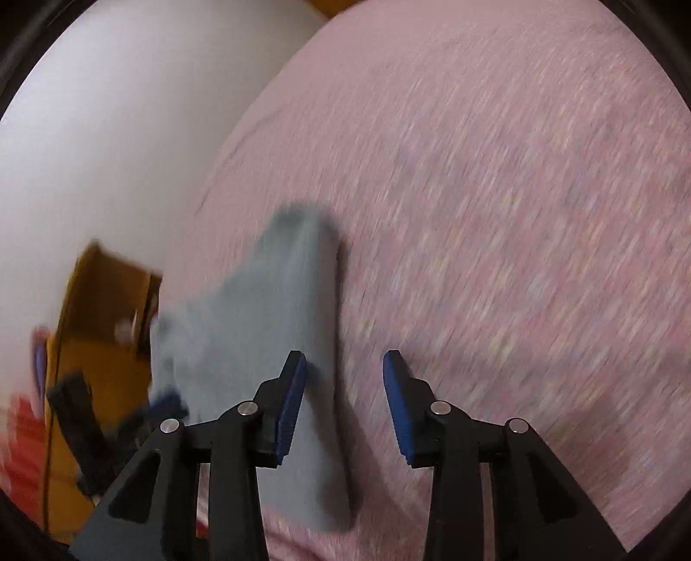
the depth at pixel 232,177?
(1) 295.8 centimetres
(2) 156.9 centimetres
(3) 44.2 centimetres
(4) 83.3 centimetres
(3)

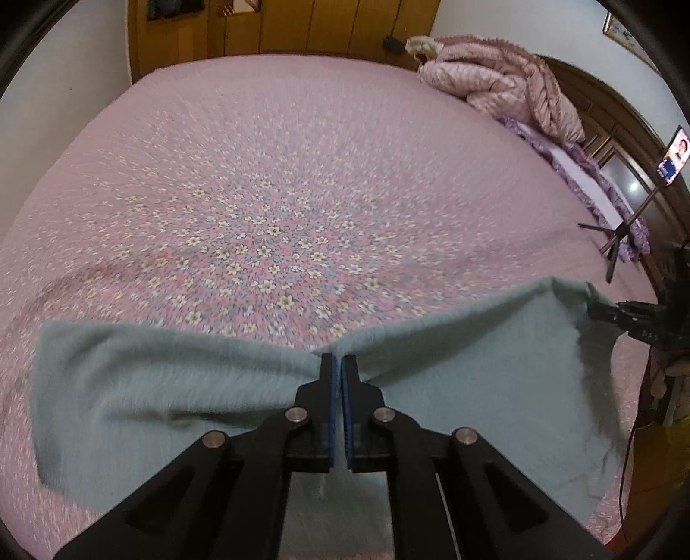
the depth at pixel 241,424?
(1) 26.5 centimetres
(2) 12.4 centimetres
(2)

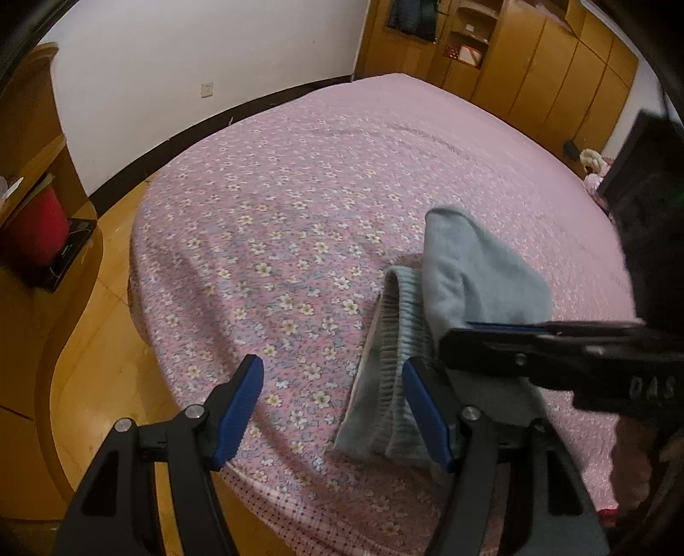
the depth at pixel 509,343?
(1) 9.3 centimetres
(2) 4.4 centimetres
(1)

